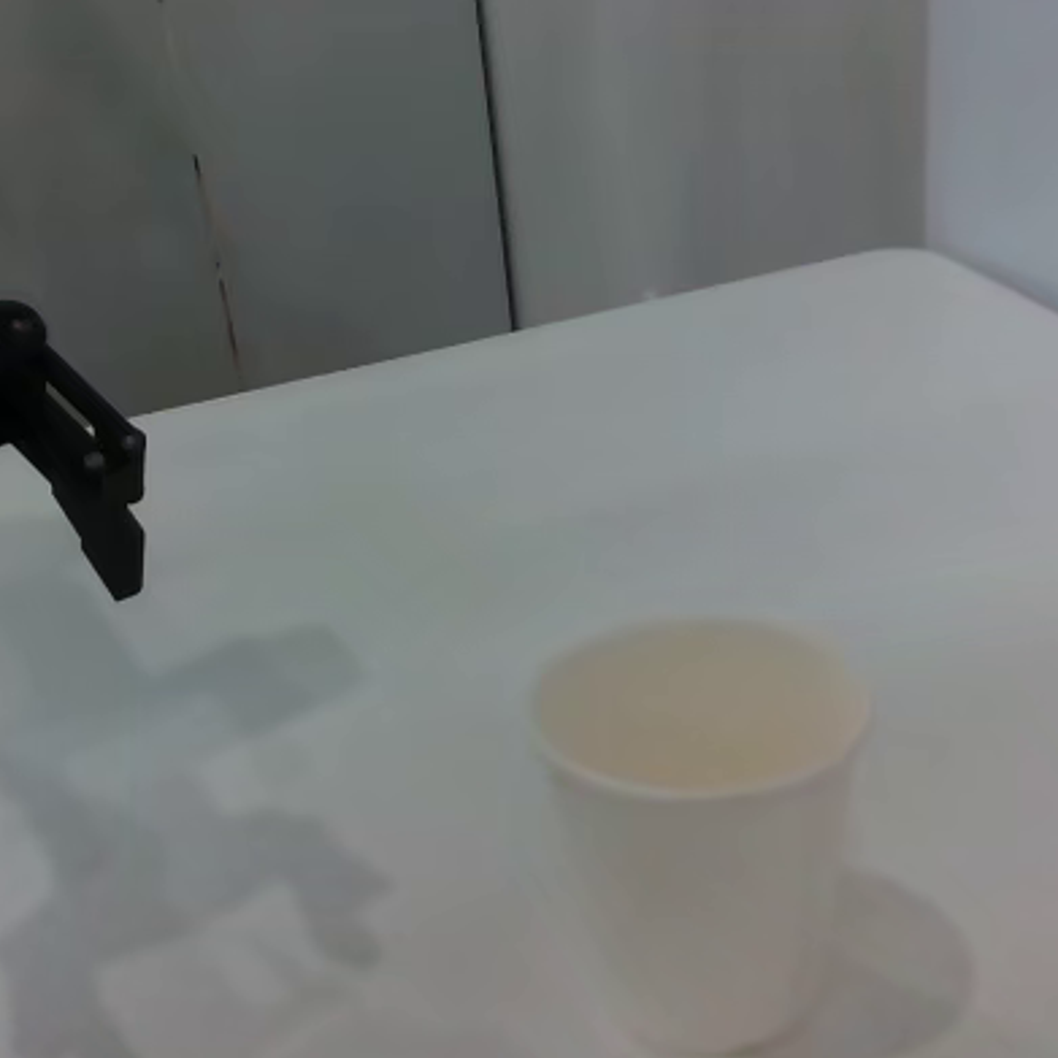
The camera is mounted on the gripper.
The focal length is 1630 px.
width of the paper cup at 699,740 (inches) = 2.5
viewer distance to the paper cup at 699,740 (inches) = 15.1
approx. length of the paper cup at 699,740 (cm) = 10.1
